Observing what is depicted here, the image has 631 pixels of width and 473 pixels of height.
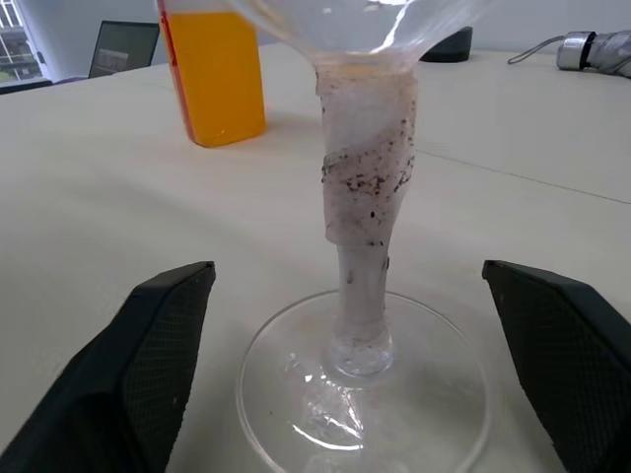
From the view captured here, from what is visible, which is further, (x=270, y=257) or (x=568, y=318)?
(x=270, y=257)

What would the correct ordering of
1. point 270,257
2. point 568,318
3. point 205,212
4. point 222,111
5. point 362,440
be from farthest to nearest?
1. point 222,111
2. point 205,212
3. point 270,257
4. point 362,440
5. point 568,318

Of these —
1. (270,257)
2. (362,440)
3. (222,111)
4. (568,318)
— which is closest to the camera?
(568,318)

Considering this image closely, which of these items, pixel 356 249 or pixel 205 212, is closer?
pixel 356 249

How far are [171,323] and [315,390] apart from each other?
0.05 m

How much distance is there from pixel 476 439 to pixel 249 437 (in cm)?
5.5

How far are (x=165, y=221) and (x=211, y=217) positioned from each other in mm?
25

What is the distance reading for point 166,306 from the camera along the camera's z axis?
2.78 inches

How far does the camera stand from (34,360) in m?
0.13

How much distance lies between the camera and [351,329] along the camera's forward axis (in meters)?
0.11

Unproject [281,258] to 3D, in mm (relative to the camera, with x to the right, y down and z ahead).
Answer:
(-12, 10, 164)

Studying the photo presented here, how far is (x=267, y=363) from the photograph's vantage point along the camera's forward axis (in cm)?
11.7

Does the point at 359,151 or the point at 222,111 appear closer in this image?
the point at 359,151

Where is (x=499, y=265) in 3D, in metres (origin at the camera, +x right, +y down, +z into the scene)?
(0.046, 0.007, 0.094)

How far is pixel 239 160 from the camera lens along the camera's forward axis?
27.7 cm

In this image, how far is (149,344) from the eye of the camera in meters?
0.06

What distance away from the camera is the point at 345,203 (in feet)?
0.26

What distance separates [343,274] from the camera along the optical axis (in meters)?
0.10

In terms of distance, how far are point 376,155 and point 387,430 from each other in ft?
0.22

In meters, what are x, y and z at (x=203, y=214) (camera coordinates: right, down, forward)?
(-0.057, -0.011, 0.207)

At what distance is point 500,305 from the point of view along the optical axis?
0.09 meters
